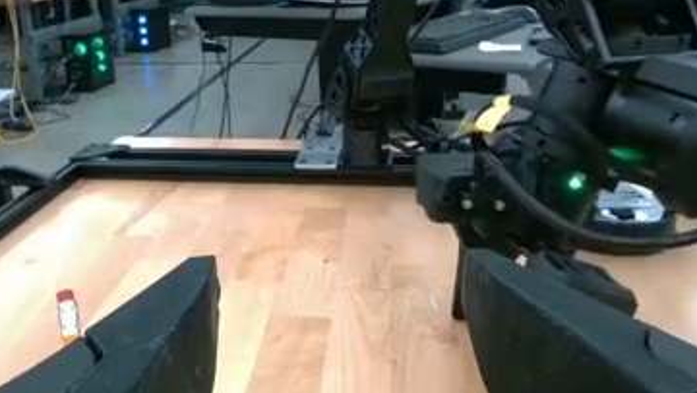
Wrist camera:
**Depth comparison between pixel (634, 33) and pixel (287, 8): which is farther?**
pixel (287, 8)

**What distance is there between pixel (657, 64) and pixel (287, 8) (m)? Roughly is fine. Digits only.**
1.05

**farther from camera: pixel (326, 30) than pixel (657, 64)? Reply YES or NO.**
YES.

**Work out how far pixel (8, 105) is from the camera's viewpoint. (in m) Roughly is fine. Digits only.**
3.91

